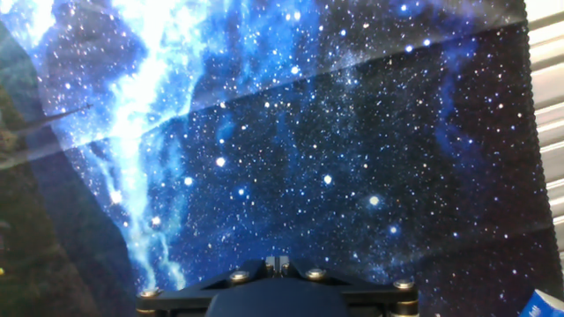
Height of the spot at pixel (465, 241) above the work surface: 0 cm.
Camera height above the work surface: 42 cm.
